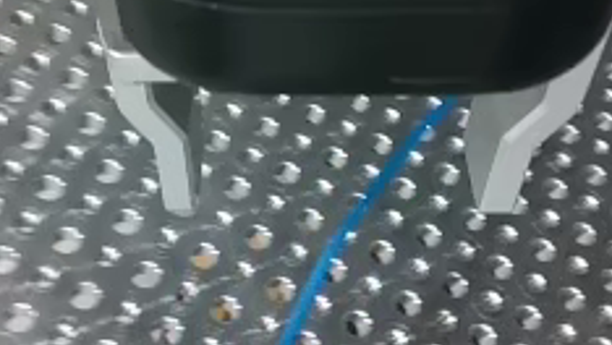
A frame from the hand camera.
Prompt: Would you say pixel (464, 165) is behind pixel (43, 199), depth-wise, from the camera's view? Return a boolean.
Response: true

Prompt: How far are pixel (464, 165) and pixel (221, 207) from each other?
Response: about 0.098 m

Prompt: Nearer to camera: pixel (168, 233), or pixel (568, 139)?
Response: pixel (168, 233)

